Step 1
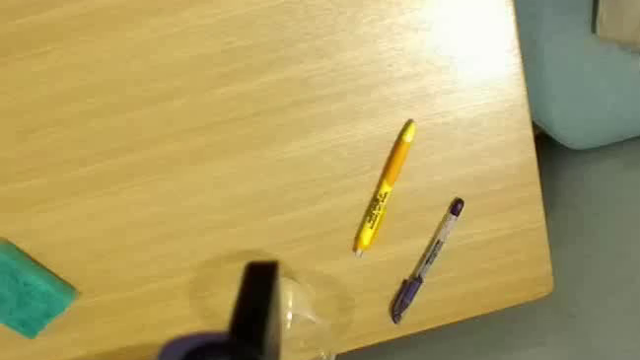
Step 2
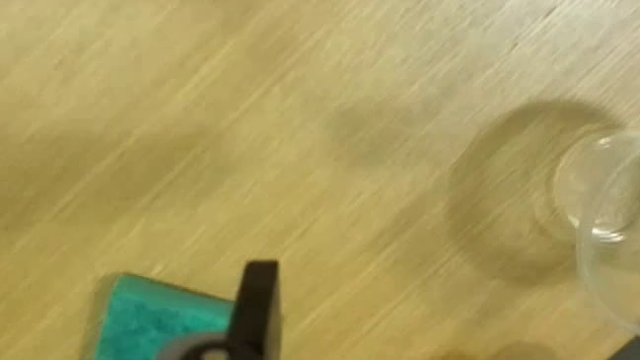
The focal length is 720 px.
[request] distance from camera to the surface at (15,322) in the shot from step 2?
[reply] 35.8 cm
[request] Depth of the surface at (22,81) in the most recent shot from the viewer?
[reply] 32.2 cm
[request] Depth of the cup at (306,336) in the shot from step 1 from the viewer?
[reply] 71.1 cm
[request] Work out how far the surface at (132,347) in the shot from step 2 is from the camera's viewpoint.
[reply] 34.9 cm
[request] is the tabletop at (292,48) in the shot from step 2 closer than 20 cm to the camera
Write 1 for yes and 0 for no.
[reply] 0
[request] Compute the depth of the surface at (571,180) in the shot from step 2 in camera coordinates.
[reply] 36.6 cm
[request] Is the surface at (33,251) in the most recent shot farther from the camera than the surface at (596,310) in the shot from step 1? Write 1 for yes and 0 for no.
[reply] 0
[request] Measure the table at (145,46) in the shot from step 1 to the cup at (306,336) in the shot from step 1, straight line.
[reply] 32.2 cm
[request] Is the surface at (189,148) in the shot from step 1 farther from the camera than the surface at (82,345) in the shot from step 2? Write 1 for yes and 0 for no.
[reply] 1
